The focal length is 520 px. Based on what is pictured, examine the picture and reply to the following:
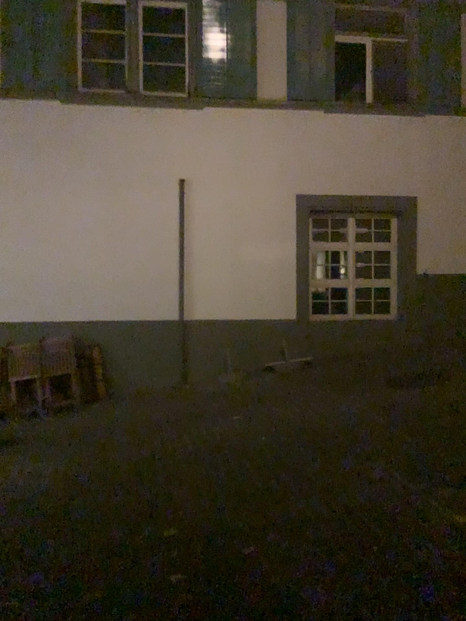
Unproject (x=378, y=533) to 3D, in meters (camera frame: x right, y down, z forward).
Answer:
(0.83, 1.30, 2.94)

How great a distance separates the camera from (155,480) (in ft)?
13.4

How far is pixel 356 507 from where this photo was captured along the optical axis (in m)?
3.30

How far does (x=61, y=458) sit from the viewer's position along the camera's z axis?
15.7 ft

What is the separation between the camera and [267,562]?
2807 mm

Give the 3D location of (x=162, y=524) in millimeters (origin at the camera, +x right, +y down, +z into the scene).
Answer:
(-449, 1427, 3367)

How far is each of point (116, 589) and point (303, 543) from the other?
104cm

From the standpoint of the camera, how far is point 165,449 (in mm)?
4758

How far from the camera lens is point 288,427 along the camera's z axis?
4875 mm

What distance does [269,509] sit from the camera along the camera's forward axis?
3.41m

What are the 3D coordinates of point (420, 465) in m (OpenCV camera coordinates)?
(1.37, 1.19, 3.80)

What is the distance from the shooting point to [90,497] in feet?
12.9

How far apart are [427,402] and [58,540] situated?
3.47 metres

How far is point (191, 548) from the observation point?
3.02 metres
